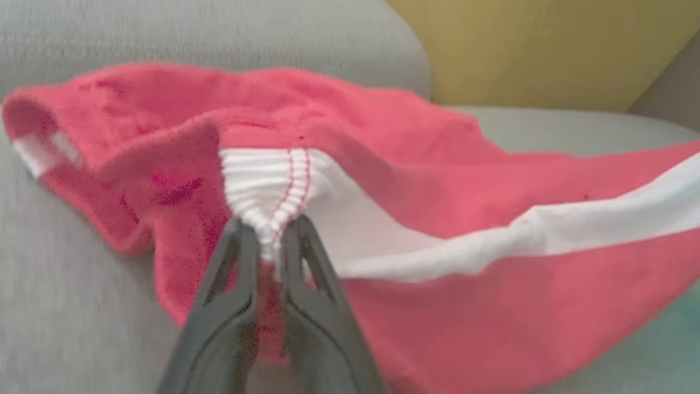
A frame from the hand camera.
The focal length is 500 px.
**Question:** ok so the spot at (200, 40) and the spot at (68, 387), which one is further away from the camera in this shot
**Answer:** the spot at (200, 40)

**Question:** How far back from the lens is the spot at (383, 26)? (in metres)
**Answer:** about 0.543m

**Question:** Is it the case that the spot at (285, 3) lies farther from the camera than the spot at (156, 6)? True or false?
**Answer:** true

**Question:** What's the camera's distance to the spot at (60, 59)? (in metres)
**Answer:** about 0.332m

**Question:** I need the actual distance from the spot at (285, 3) to the spot at (30, 151), not the on-screen one. (in metres)
**Answer:** about 0.337m

**Question:** What distance is the spot at (30, 151) from the camera at? (in metres)
**Answer:** about 0.182m

**Question:** distance the spot at (200, 40) and the spot at (68, 387)
(in metres)
**Answer:** about 0.321m

